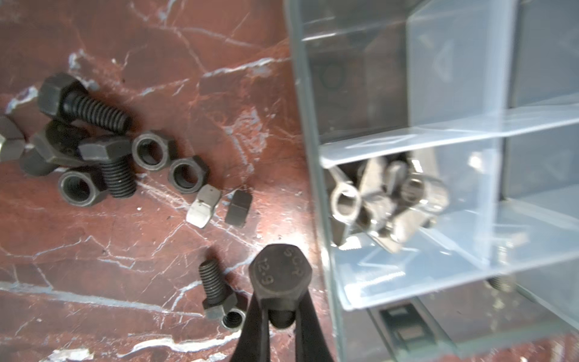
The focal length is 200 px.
The camera is separated from the spot at (220,288) by 0.14 m.
The camera's distance to the spot at (288,197) comes out to 0.14 m.
The spot at (220,288) lies at a distance from the spot at (80,251) of about 0.10 m.
Depth-wise, of the spot at (368,248) and the spot at (481,120), the nearer is the spot at (481,120).
From where the picture was taken, the spot at (350,122) is about 0.13 m away.
The actual distance between the spot at (481,120) and the spot at (288,197) is close to 0.11 m.
